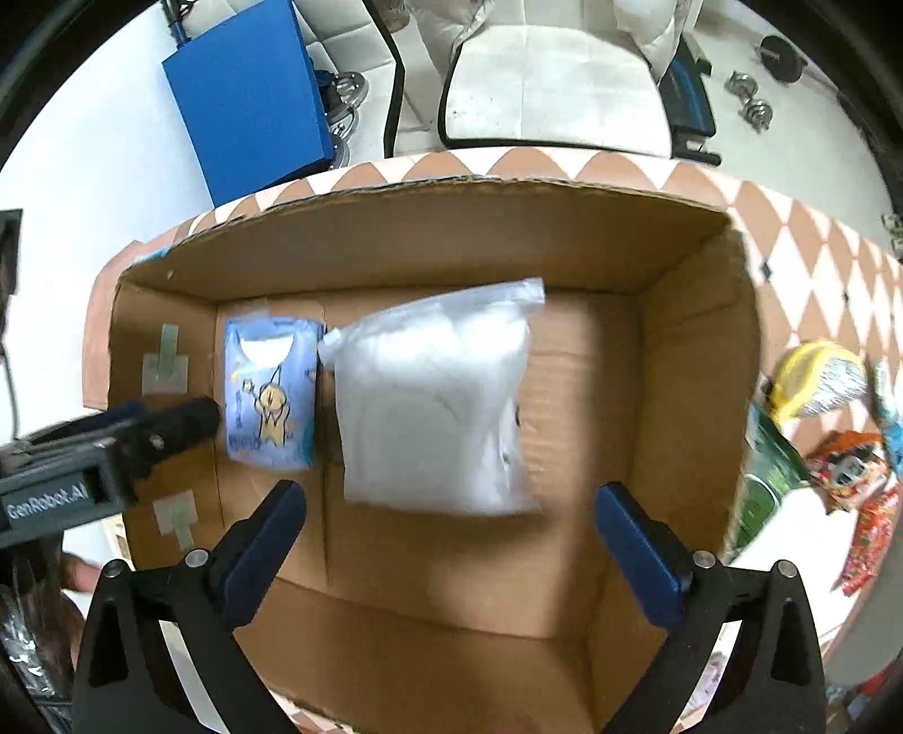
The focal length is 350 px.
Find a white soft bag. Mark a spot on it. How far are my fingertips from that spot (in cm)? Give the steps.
Where the fingertips would meet: at (452, 479), depth ≈ 12.9 cm
White soft bag: at (435, 401), depth ≈ 14.7 cm
Forward = object depth - fingertip depth = 14.7 - 12.9 = 1.8 cm
Right of the fingertips ≈ -0.7 cm
Down from the fingertips ≈ -2.9 cm
Total distance = √(forward² + right² + down²) = √(1.8² + (-0.7)² + (-2.9)²) = 3.5 cm
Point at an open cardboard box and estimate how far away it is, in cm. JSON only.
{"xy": [695, 362], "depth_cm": 11.2}
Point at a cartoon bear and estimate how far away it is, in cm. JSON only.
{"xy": [271, 396], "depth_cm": 19.3}
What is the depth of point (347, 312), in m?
0.211
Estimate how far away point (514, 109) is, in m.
0.465
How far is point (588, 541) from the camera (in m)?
0.189
